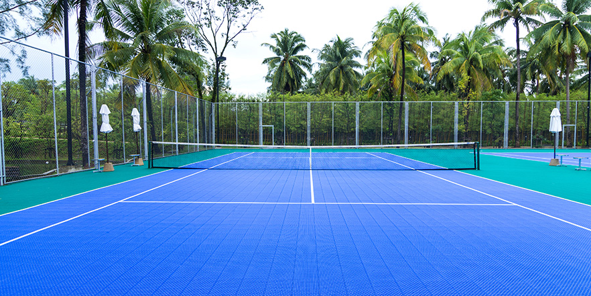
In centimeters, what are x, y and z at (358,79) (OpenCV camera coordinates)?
(702, -766, 3950)

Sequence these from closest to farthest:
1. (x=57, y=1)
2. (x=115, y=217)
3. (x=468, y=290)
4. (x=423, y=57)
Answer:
(x=468, y=290) < (x=115, y=217) < (x=57, y=1) < (x=423, y=57)

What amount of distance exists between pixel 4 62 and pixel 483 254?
45.7 ft

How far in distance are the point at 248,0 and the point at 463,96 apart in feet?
62.8

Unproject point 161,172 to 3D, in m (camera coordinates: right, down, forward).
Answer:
(-4.39, 0.79, 11.56)

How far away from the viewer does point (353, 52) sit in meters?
37.7

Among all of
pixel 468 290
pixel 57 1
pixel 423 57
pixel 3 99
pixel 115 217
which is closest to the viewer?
pixel 468 290

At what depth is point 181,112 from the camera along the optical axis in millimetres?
18578

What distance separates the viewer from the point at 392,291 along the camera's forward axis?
119 inches

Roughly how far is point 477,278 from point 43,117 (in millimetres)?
10922

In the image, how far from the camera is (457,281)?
10.6 feet

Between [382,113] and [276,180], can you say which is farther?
[382,113]

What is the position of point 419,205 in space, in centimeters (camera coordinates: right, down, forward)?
(227, 104, 646)

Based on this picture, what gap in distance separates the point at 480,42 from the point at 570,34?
606 centimetres

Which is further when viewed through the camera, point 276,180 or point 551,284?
point 276,180

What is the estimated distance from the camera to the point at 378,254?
3.94 meters

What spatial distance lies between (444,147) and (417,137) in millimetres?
2515

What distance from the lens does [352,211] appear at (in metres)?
5.92

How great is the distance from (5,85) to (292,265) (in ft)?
30.1

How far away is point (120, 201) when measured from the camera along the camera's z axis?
22.0 feet

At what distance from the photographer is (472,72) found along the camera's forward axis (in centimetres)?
2822

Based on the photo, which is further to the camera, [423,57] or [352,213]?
[423,57]

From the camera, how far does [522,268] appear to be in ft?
11.7
